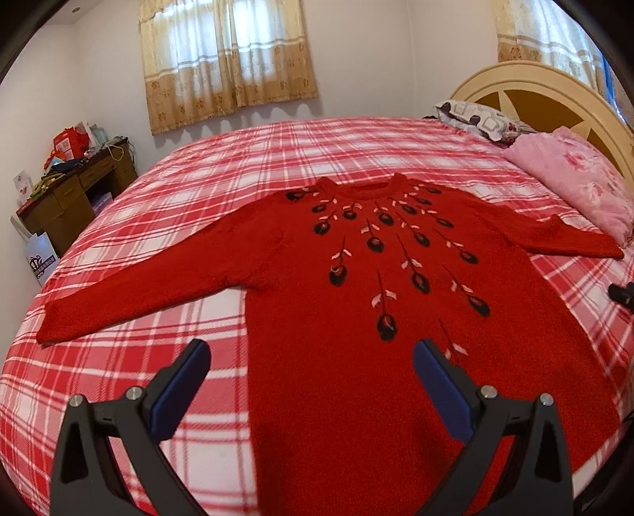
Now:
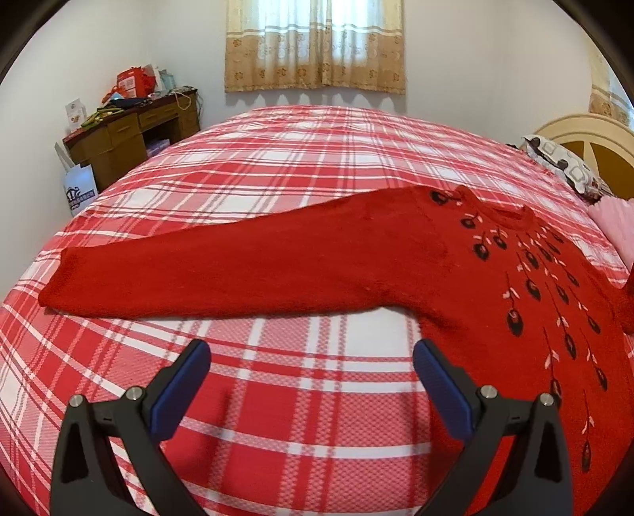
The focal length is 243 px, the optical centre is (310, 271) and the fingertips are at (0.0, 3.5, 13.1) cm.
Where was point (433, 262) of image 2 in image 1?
[267, 248]
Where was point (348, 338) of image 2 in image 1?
[203, 310]
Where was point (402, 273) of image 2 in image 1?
[243, 262]
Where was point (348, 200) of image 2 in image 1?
[219, 222]
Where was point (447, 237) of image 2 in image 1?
[289, 226]
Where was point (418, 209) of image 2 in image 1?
[273, 211]
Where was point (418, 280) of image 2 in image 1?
[251, 264]
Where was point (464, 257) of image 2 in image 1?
[300, 237]
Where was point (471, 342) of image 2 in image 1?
[280, 298]
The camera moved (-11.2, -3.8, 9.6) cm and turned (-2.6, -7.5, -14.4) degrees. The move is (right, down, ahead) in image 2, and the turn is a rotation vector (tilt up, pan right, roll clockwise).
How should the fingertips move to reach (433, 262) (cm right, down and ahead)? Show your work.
In image 1: (267, 248)
Lens distortion: too large to triangulate
Estimated depth ≈ 19.5 cm
Right of the camera ≈ 10.9 cm
Down from the camera ≈ -0.8 cm
From the fingertips = (right, down, depth) - fingertips = (10.9, -0.8, 19.5) - (0.0, 3.5, 13.1) = (10.9, -4.3, 6.4) cm
Between the fingers? no
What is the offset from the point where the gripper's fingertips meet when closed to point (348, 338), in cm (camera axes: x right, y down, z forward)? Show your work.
In image 1: (203, 310)
Lens distortion: too large to triangulate
Estimated depth ≈ 15.6 cm
Right of the camera ≈ 2.6 cm
Down from the camera ≈ 4.4 cm
From the fingertips = (right, down, depth) - fingertips = (2.6, 4.4, 15.6) - (0.0, 3.5, 13.1) = (2.6, 0.9, 2.5) cm
Between the fingers? no
